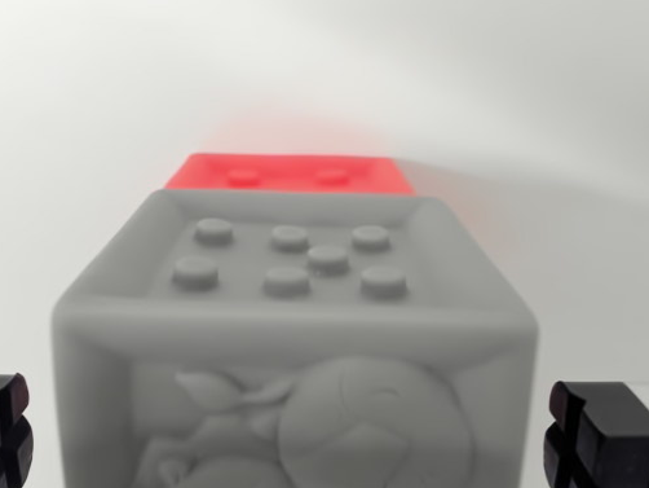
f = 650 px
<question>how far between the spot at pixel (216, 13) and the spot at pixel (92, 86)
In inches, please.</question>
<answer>1.5 inches</answer>
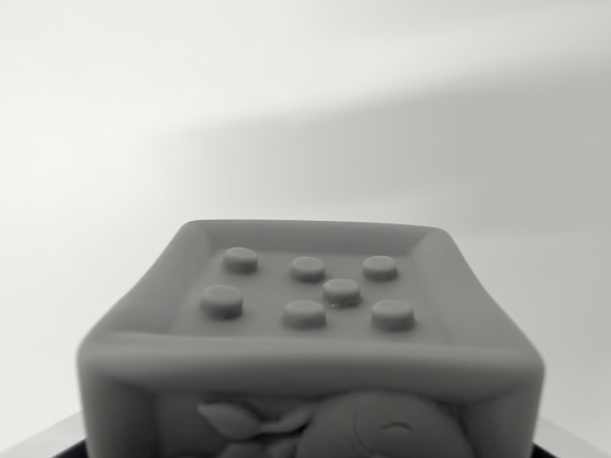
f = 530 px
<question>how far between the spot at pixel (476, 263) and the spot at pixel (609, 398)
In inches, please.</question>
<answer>3.7 inches</answer>
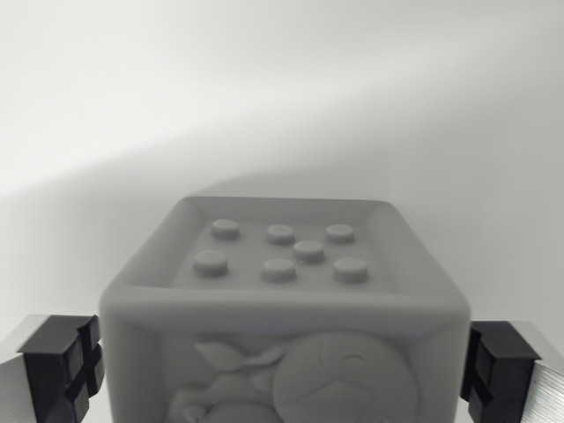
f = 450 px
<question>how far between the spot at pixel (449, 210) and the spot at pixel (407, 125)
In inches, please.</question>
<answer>1.0 inches</answer>
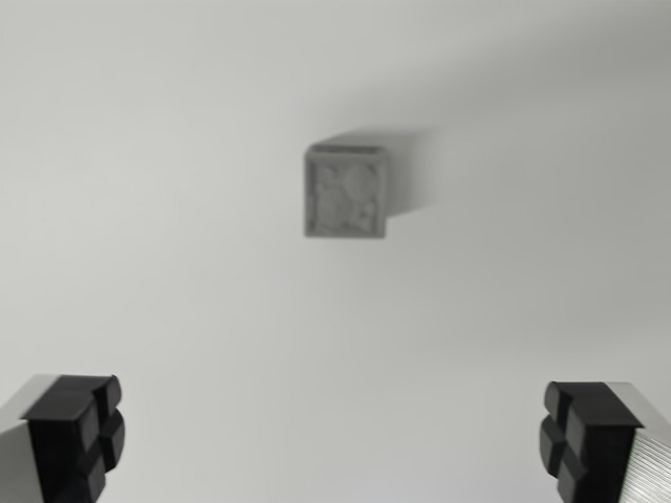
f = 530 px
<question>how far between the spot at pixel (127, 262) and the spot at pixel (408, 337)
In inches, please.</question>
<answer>8.8 inches</answer>
